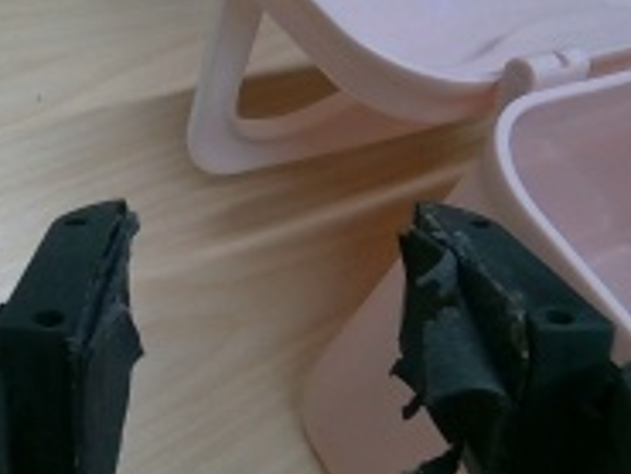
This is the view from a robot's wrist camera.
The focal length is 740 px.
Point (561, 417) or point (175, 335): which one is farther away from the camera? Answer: point (175, 335)
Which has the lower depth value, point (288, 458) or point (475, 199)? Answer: point (475, 199)
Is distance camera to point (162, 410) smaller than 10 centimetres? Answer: nope
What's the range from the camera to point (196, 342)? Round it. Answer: 24 centimetres
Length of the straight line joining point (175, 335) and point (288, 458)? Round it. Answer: 5 centimetres
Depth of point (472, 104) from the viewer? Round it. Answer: 18 centimetres
